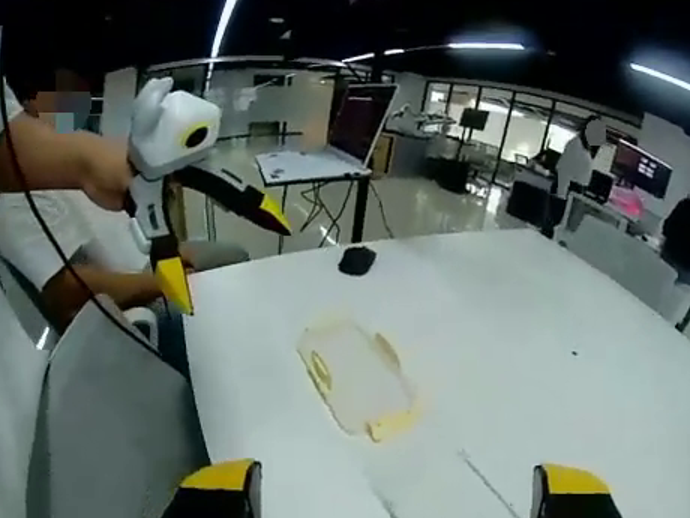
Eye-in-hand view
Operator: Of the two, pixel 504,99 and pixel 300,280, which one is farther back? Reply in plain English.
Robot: It's pixel 504,99.
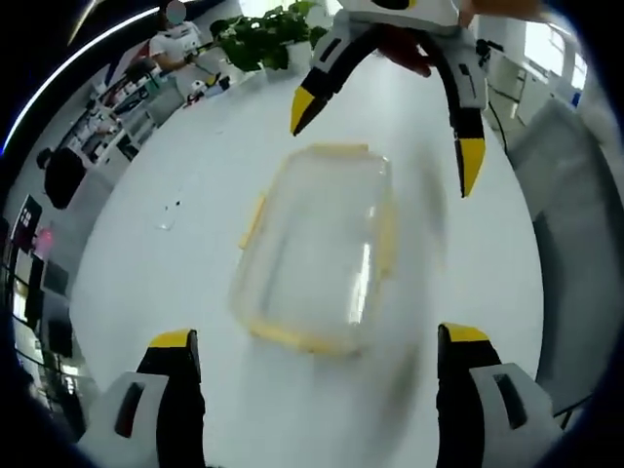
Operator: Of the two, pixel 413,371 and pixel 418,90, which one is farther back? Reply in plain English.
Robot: It's pixel 418,90.
